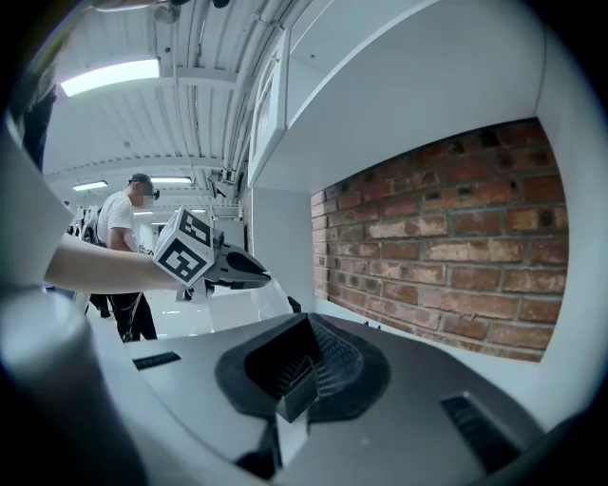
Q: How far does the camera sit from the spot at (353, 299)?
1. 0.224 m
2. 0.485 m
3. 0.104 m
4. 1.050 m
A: 2. 0.485 m
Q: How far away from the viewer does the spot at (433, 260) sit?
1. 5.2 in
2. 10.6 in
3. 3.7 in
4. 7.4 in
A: 2. 10.6 in
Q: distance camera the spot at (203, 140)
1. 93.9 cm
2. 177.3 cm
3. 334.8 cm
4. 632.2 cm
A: 2. 177.3 cm
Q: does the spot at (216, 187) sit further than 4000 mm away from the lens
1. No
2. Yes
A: 1. No
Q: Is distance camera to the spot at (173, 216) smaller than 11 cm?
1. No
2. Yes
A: 1. No
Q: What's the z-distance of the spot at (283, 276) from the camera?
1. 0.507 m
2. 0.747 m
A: 1. 0.507 m
